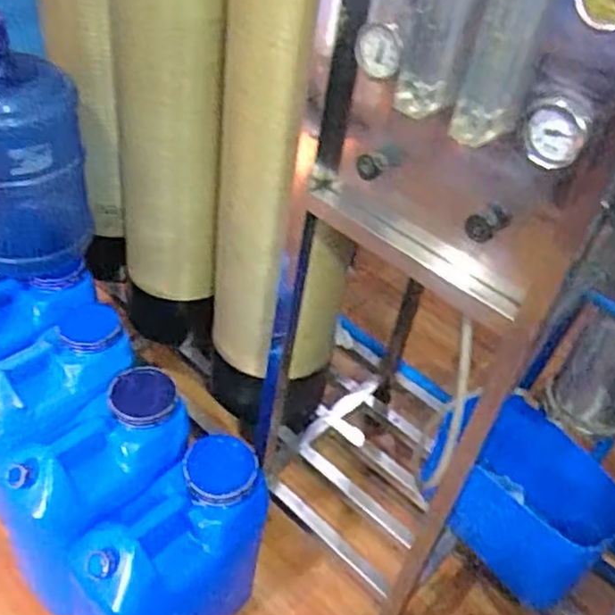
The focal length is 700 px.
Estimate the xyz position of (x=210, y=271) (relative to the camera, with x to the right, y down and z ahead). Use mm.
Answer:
(-198, -73, 1410)

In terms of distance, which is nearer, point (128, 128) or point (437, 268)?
point (437, 268)

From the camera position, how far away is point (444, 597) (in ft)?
4.635

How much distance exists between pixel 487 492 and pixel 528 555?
16.5 cm

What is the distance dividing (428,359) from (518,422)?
0.794 metres

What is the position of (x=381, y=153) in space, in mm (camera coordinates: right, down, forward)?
(90, -187, 847)

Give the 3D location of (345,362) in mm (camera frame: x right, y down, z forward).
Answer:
(94, 136, 1720)

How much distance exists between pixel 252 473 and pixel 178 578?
0.623ft

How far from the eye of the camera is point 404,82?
0.768 meters

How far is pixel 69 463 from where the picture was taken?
45.44 inches

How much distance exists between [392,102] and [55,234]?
779mm

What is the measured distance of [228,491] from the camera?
1.070m

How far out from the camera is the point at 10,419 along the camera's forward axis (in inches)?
45.85

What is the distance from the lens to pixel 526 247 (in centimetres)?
79.2

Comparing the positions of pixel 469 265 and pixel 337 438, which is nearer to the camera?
pixel 469 265

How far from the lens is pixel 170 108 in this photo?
1.247m

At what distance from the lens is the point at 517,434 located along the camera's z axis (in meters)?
1.253

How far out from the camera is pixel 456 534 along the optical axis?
1265 millimetres

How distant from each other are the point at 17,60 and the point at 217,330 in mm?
609

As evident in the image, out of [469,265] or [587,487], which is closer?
[469,265]

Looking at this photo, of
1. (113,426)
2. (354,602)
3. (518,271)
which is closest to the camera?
(518,271)

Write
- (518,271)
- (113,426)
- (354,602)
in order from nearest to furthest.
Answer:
1. (518,271)
2. (113,426)
3. (354,602)

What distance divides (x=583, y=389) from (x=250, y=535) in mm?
567
